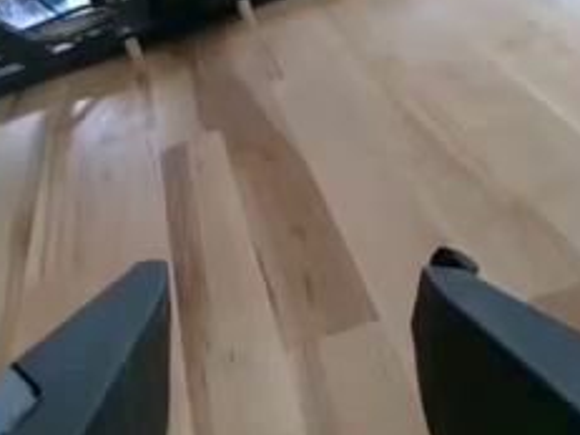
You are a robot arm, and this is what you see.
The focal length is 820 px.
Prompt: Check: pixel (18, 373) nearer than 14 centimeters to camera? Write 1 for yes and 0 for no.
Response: 1

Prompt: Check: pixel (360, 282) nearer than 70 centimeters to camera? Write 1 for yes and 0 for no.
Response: 1

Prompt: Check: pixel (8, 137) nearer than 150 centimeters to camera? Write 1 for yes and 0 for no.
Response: 1

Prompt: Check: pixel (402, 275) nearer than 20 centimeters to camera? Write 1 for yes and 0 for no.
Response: 0

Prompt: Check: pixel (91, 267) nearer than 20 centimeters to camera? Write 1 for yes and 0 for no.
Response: 0

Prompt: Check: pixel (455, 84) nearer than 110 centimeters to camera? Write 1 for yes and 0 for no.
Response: 1

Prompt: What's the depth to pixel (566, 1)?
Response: Looks like 56.6 centimeters.

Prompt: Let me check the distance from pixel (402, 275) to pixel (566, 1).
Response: ~28.9 centimeters

